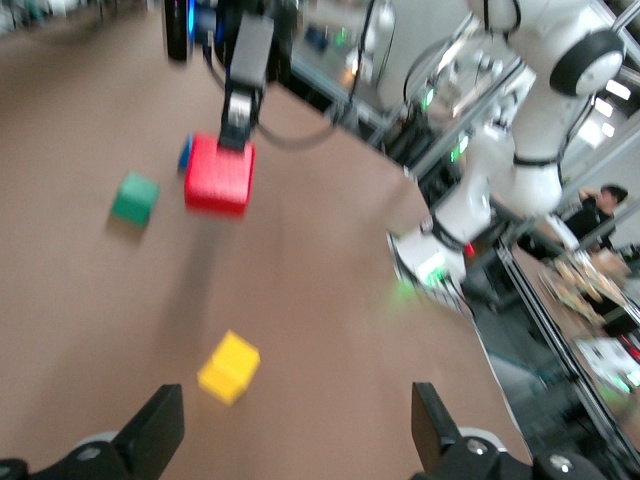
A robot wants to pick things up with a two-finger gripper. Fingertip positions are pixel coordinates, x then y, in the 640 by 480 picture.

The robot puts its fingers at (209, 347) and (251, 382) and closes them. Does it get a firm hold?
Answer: Yes

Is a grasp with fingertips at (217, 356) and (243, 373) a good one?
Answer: No

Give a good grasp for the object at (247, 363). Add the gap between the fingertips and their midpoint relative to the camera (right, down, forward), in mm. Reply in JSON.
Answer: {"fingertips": [[205, 354], [249, 385]], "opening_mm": 70, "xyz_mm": [-123, 161, 496]}

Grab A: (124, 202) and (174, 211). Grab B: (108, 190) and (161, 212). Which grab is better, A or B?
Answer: B

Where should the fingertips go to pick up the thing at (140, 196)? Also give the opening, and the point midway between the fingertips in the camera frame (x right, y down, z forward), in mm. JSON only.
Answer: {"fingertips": [[110, 193], [158, 211]], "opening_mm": 73, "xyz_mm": [-296, -66, 608]}

